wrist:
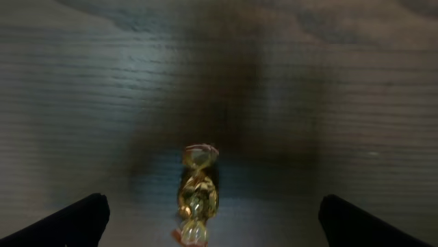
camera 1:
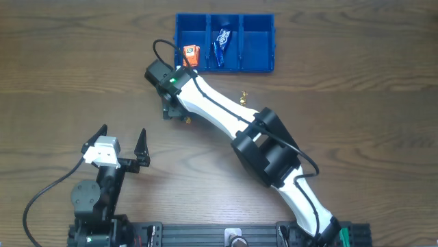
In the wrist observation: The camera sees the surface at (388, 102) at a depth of 11.2 centimetres.
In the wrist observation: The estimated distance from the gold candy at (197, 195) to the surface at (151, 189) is 2.9 centimetres.
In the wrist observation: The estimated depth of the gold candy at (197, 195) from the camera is 10.9 centimetres.
